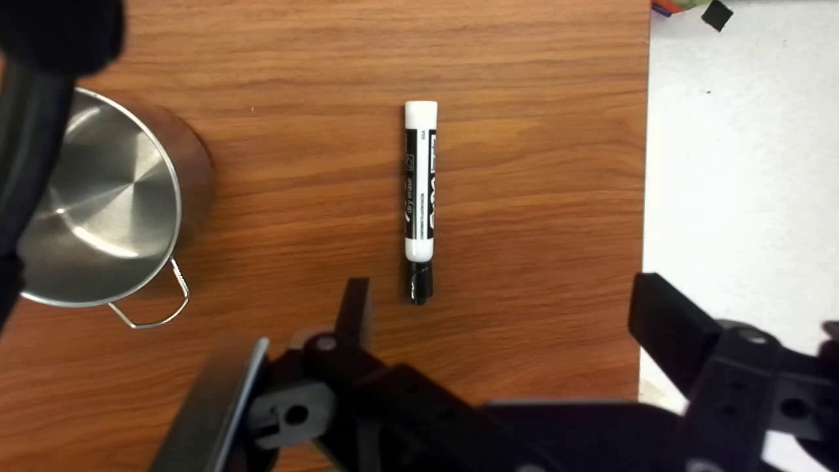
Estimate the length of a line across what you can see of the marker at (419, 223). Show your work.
Real size ≈ 12.2 cm
Opposite edges: (419, 304), (421, 101)
Size in the image = √((421 − 419)² + (304 − 101)²) = 203 px
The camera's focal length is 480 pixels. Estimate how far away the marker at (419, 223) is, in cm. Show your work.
Depth = focal length × real size ÷ size in the image = 480 × 12.2 ÷ 203 = 28.8 cm
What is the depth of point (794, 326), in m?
1.11
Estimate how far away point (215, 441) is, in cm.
8.0
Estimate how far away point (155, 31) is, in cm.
25.6
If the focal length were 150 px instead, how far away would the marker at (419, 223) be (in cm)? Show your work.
Depth = focal length × real size ÷ size in the image = 150 × 12.2 ÷ 203 = 9.0 cm
